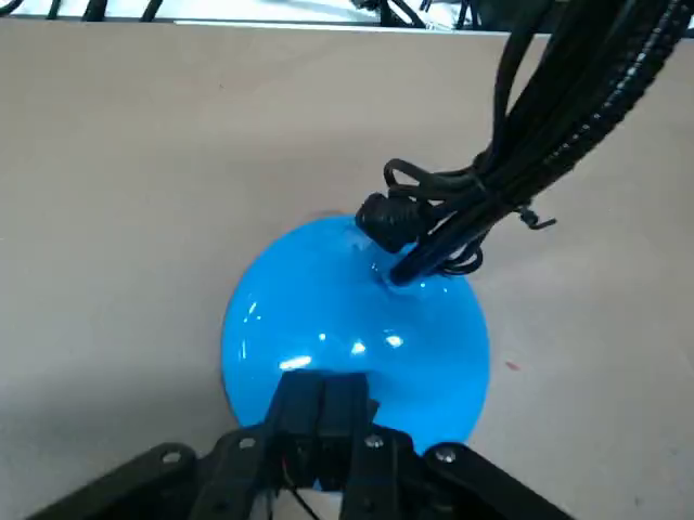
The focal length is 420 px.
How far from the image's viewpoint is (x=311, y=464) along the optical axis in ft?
0.37

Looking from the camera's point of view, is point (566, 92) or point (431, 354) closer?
point (566, 92)

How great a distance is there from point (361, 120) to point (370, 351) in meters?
0.14

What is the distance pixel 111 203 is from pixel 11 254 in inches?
1.92

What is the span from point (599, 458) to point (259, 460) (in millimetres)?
228

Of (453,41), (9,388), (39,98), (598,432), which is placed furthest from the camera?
(453,41)

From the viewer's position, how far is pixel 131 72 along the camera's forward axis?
23.6cm

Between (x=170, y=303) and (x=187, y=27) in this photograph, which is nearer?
(x=170, y=303)

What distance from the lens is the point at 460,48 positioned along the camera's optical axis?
0.30 m

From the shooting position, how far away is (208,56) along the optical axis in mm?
251

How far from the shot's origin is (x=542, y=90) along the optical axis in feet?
0.33

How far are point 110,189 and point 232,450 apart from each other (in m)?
0.17

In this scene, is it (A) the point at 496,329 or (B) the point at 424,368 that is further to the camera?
(A) the point at 496,329

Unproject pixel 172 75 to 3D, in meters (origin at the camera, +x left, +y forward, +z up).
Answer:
(0.103, 0.242, 0.110)

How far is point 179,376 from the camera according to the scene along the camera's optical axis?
19.7 cm

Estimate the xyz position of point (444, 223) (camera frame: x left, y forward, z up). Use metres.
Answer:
(-0.036, 0.160, 0.016)

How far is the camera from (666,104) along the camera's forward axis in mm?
345

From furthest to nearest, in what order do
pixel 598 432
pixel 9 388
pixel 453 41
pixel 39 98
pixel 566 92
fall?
pixel 453 41 > pixel 598 432 > pixel 39 98 > pixel 9 388 > pixel 566 92

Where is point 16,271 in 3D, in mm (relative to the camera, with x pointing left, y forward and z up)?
(155, 194, -3)

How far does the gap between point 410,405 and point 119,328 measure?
0.476 ft

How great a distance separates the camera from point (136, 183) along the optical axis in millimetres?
219

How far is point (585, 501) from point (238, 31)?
1.122ft

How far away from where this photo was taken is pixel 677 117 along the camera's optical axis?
0.34 m
